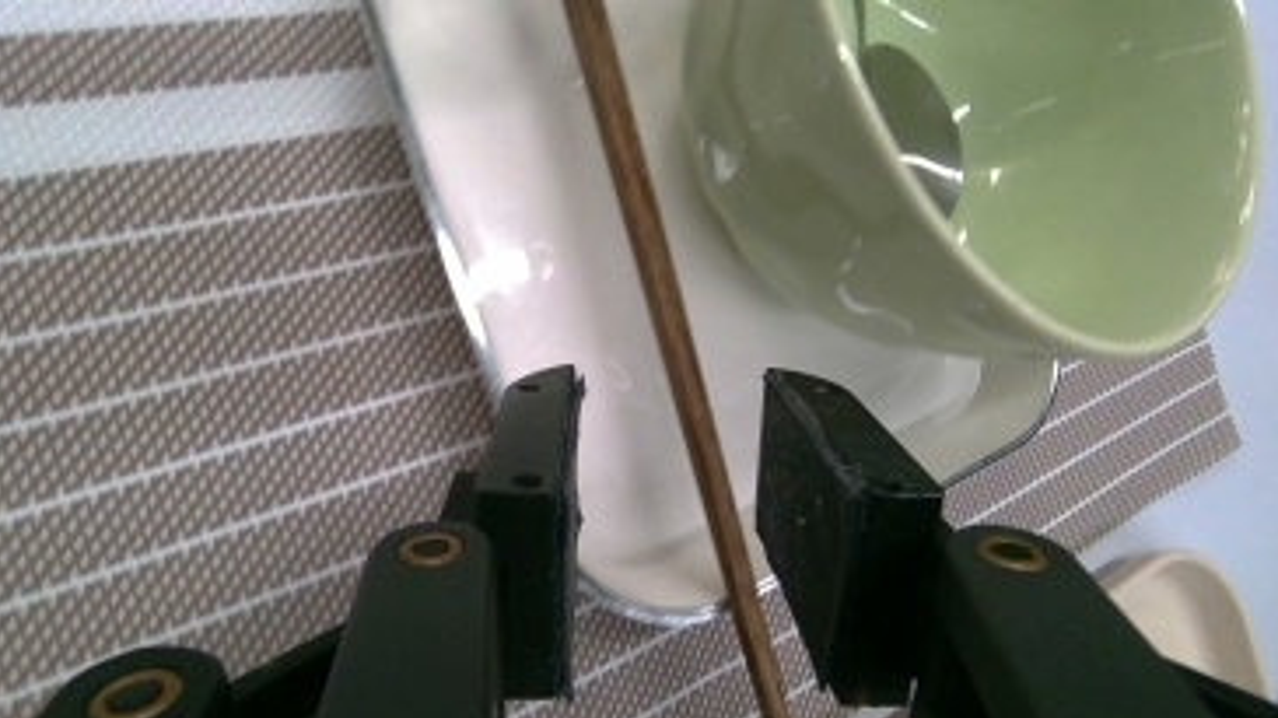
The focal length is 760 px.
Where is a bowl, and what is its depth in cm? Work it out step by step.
Location: (1073, 257)
Edge pixels: (698, 178), (1255, 178)
Size in pixels = 1255 - 698 = 557 px
Real size ≈ 10.8 cm
Depth = focal length * real size / size in pixels = 760 * 10.8 / 557 = 14.7 cm
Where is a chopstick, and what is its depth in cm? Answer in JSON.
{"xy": [607, 82], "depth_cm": 11.5}
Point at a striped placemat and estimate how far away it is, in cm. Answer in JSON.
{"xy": [169, 394], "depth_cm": 12.3}
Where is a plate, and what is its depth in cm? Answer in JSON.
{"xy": [477, 61], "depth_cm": 14.8}
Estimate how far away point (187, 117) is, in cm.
12.8
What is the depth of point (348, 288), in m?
0.137
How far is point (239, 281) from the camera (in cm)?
12.9
